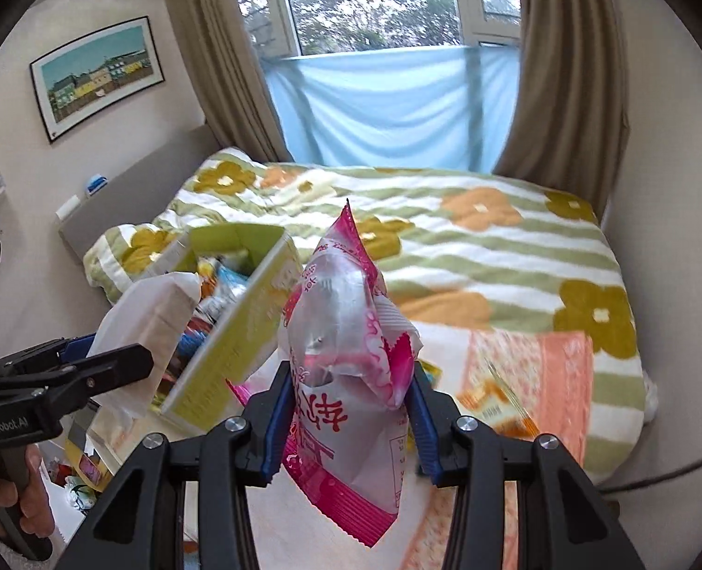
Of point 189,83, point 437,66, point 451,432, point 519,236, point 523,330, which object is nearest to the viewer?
point 451,432

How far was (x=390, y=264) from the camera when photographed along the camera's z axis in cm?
67.3

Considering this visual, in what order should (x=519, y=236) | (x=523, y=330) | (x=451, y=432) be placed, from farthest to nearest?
(x=519, y=236)
(x=523, y=330)
(x=451, y=432)

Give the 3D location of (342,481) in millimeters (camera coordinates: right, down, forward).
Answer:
(-3, 74, 89)

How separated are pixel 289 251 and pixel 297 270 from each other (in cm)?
3.3

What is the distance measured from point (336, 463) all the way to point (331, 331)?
0.050 m

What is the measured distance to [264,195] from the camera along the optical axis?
105.3 centimetres

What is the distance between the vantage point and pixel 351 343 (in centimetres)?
8.7

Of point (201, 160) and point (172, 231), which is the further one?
point (201, 160)

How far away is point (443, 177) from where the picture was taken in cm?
91.8

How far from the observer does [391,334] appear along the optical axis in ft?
0.333

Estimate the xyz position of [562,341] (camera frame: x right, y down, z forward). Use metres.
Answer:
(0.266, 0.068, 0.281)

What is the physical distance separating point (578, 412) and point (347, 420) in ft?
0.868

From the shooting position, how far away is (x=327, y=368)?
85mm

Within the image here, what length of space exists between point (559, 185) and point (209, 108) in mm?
1624

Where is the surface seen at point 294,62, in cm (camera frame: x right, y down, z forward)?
(-26.3, -106.9, 104.2)

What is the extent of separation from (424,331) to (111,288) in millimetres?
986

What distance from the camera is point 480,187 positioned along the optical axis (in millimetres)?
843

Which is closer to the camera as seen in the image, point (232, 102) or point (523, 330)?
point (523, 330)

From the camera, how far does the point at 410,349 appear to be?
0.101m

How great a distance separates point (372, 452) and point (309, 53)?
1.527m

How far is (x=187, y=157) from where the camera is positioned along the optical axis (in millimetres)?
1131

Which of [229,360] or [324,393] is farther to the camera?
[229,360]
